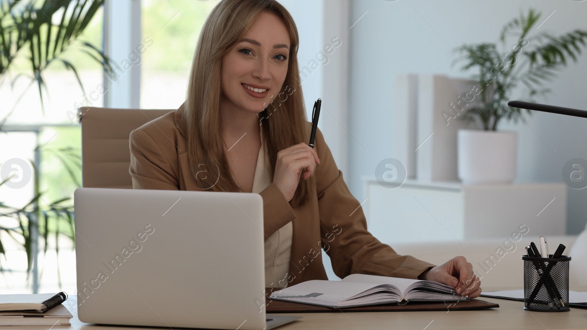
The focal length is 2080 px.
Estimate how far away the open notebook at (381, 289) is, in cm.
355.4
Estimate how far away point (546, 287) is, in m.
3.527
